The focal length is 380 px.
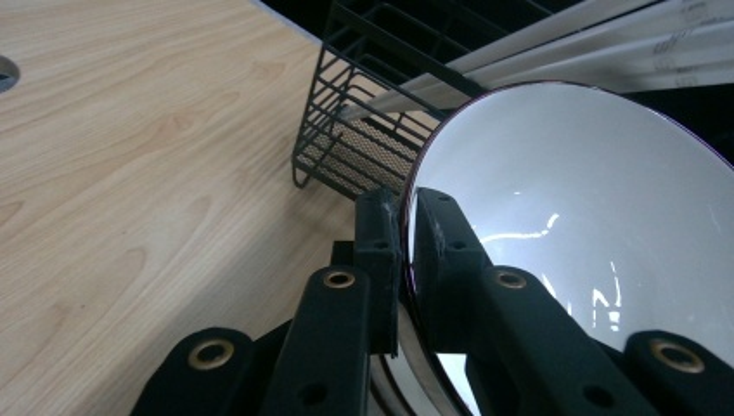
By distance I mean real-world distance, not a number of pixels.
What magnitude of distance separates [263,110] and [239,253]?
135 mm

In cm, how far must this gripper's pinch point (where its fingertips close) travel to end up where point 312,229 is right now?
14.4

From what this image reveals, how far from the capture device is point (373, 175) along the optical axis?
288mm

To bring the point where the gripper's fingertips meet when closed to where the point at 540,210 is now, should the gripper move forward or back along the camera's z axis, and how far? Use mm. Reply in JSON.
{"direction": "forward", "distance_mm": 67}

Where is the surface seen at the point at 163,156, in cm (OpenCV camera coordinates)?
(-13.3, -3.4, 24.5)

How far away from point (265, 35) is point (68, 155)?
21.8 cm

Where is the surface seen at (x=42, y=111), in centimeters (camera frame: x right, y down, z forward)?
(-20.4, -6.1, 23.4)

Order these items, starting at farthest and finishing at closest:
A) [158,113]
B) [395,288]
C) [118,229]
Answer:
[158,113] > [118,229] > [395,288]

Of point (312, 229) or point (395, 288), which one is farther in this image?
point (312, 229)

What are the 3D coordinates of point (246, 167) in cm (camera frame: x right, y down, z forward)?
(-8.4, -2.9, 26.3)

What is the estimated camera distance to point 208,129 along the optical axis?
272 millimetres

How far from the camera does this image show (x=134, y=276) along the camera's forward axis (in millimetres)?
194

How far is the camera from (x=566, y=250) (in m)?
0.179

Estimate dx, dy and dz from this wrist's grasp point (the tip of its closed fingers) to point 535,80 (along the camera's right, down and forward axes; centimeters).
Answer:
(5.6, -5.8, 3.3)

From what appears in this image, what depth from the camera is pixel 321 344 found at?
0.187ft

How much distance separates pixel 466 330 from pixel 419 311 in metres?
0.012

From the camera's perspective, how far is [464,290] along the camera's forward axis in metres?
0.079

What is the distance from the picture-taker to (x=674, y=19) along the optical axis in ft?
0.344

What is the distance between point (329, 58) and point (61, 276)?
0.297 metres

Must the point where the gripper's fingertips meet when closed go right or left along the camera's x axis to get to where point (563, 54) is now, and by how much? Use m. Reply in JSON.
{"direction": "right", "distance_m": 0.060}

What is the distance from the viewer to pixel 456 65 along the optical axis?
6.58 inches

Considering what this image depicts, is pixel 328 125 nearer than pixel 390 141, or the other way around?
pixel 328 125

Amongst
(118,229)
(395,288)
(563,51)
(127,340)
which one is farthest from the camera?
(118,229)

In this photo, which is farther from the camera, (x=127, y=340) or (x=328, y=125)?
(x=328, y=125)

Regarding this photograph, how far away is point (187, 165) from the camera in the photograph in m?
0.247

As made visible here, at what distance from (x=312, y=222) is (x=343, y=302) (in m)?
0.190

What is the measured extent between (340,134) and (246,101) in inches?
3.21
